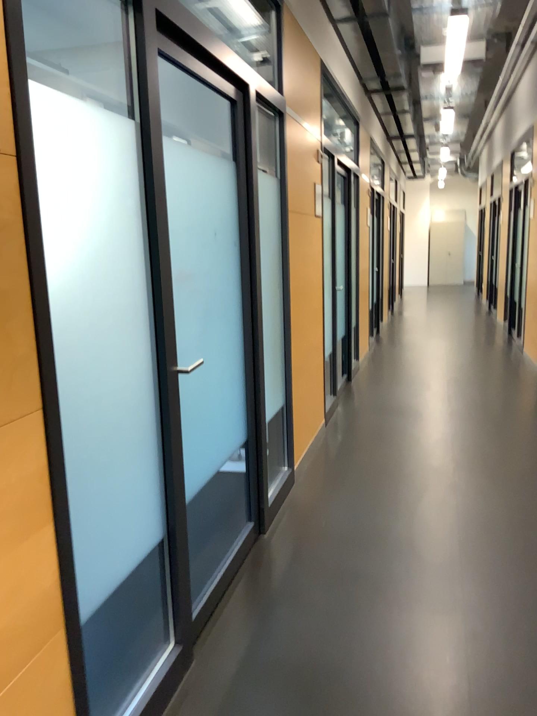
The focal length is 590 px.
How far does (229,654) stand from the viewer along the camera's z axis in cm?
206

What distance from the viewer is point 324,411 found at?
4633 millimetres

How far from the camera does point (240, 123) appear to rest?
254 cm

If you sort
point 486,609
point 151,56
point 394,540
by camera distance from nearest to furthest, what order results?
point 151,56
point 486,609
point 394,540

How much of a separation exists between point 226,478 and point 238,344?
1210 millimetres

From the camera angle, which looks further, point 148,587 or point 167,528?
point 148,587

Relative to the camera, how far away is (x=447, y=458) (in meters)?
3.81

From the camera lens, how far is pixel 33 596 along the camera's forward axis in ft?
4.00

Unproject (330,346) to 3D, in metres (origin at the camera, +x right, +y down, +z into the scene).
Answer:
(0.47, -0.07, 4.66)

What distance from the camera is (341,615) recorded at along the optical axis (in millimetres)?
2264

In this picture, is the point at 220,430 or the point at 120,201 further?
the point at 220,430

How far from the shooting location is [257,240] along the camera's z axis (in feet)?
8.82

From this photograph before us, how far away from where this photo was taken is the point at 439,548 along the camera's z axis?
273cm

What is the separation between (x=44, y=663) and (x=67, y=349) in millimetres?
671

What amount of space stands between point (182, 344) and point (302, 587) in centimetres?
117

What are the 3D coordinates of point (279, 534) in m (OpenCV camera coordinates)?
(0.05, 0.87, 2.90)

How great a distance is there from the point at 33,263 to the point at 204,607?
5.29 feet

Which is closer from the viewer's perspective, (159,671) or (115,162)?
(115,162)

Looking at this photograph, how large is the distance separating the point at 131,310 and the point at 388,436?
9.77 feet

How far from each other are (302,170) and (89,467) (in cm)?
267

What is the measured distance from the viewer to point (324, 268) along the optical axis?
4348mm

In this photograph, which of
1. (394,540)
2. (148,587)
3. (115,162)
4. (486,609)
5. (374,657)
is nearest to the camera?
(115,162)

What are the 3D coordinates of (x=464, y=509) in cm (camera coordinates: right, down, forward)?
(102, 80, 311)
